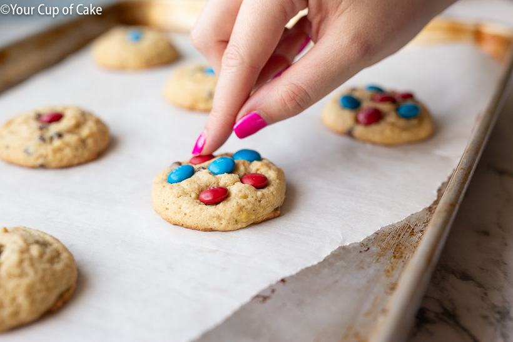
The picture puts the spot at (x=357, y=282) at a depth of 11.7 in.
The camera sees the spot at (x=63, y=257) at a depth of 11.7 in.
The picture puts the baked cookie @ (x=219, y=191) at a depth of 12.9 in.
